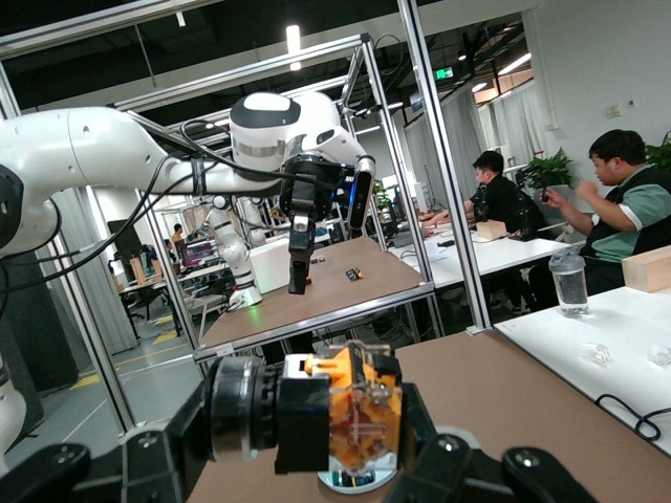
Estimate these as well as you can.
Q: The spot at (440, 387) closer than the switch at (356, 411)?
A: no
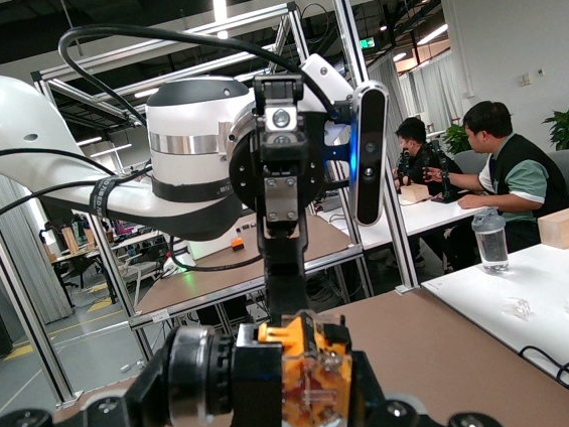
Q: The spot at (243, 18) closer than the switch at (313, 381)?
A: no
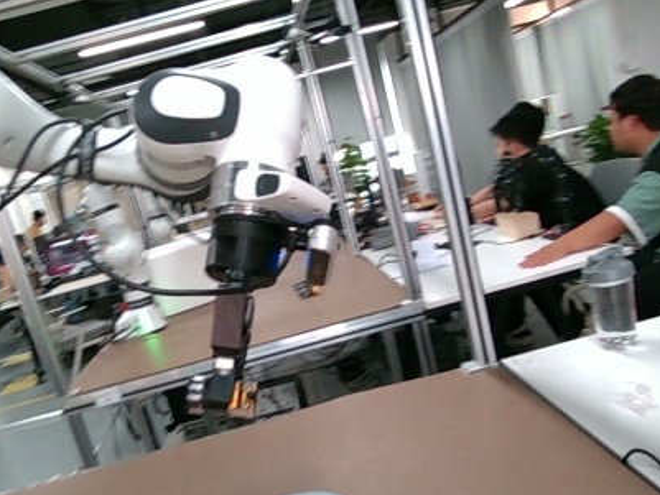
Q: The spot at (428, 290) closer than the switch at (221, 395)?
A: no
